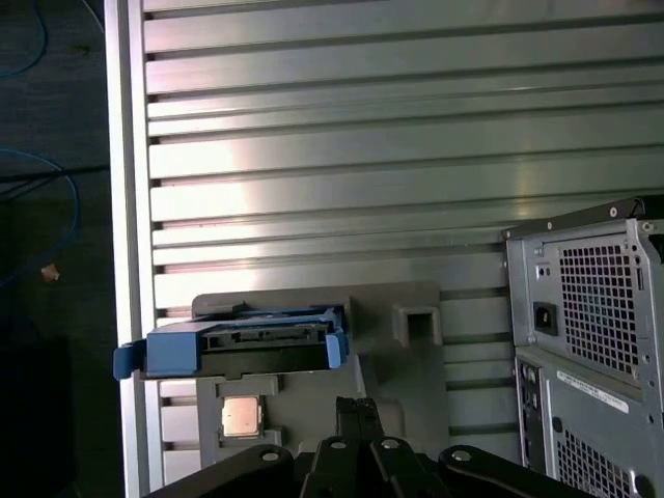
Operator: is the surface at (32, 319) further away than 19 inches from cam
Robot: Yes
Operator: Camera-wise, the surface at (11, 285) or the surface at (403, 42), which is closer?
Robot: Of the surface at (11, 285) and the surface at (403, 42), the one in front from the camera's view is the surface at (403, 42).
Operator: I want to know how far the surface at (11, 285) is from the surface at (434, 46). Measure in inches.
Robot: Straight-line distance, the surface at (11, 285) to the surface at (434, 46): 53.4 inches.
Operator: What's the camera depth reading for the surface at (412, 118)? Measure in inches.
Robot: In camera coordinates, the surface at (412, 118) has a depth of 14.5 inches.
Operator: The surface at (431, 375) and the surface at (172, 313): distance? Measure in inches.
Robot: The distance from the surface at (431, 375) to the surface at (172, 313) is 9.3 inches.
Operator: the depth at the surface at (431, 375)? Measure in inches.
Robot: The camera depth at the surface at (431, 375) is 14.0 inches.
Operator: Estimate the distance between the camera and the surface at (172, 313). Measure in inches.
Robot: The camera is separated from the surface at (172, 313) by 14.6 inches.
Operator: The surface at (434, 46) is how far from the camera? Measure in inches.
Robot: The distance from the camera to the surface at (434, 46) comes out to 14.6 inches.
